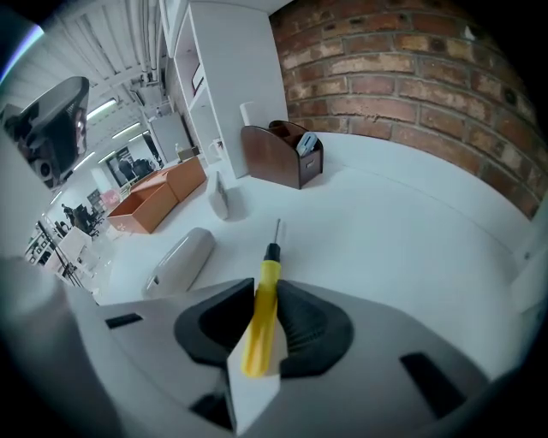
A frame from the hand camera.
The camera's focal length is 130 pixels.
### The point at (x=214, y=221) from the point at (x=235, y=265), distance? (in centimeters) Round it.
roughly 10cm

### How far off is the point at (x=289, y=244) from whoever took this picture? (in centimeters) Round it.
roughly 15cm

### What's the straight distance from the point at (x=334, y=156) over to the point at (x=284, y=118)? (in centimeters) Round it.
roughly 19cm

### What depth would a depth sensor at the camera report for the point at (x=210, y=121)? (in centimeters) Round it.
roughly 42cm

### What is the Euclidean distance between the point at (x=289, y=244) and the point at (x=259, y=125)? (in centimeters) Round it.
roughly 27cm

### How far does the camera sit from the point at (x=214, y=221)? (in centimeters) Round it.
roughly 21cm

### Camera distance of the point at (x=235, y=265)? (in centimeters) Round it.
roughly 15cm

